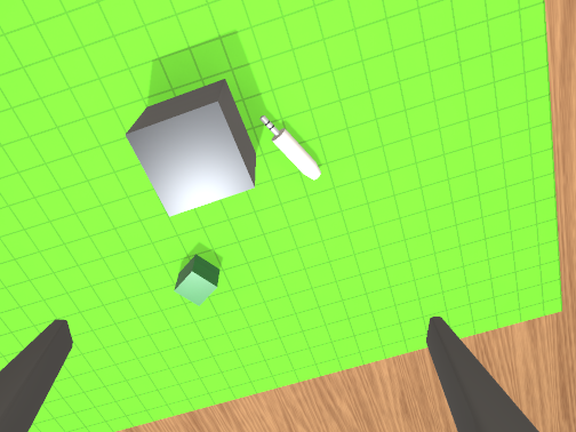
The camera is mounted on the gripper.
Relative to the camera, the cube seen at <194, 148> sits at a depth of 230 mm.
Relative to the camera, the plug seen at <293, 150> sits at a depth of 272 mm.
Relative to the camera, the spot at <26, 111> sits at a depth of 265 mm.
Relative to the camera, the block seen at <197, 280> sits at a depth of 301 mm.
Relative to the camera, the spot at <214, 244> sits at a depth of 311 mm.
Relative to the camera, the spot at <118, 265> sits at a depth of 316 mm.
